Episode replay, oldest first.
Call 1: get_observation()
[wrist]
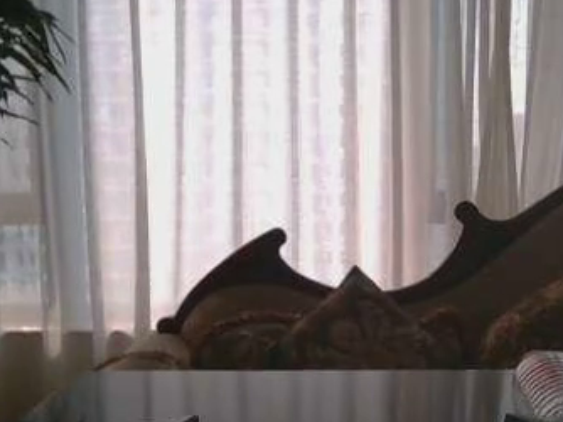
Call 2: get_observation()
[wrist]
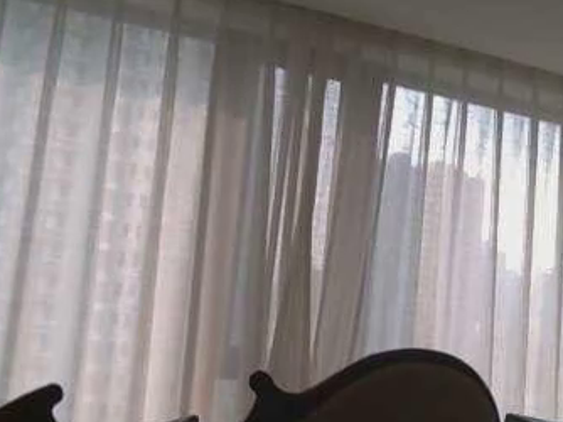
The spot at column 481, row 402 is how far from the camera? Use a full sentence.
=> The spot at column 481, row 402 lies at roughly 6.5 ft from the camera.
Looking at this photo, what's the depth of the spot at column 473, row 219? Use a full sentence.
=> The spot at column 473, row 219 lies at roughly 9.4 ft from the camera.
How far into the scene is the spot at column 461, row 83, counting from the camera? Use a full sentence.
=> The picture puts the spot at column 461, row 83 at a depth of 9.7 ft.
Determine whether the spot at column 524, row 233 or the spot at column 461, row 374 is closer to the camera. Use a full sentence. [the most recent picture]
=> In the comparison between the spot at column 524, row 233 and the spot at column 461, row 374, the closer to the camera is the spot at column 461, row 374.
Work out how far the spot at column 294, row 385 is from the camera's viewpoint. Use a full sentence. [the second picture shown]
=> The distance from the camera to the spot at column 294, row 385 is 8.1 ft.
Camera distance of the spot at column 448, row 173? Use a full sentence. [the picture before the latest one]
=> The spot at column 448, row 173 is at a depth of 8.3 ft.
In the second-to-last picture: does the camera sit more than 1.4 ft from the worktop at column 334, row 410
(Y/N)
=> Y.
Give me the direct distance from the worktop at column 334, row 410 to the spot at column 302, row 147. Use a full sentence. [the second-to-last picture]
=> The spot at column 302, row 147 lies at a distance from the worktop at column 334, row 410 of about 6.7 ft.
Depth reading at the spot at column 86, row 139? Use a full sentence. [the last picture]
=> In camera coordinates, the spot at column 86, row 139 has a depth of 8.0 ft.
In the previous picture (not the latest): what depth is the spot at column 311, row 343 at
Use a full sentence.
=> From the look of it, the spot at column 311, row 343 is 5.2 ft from the camera.
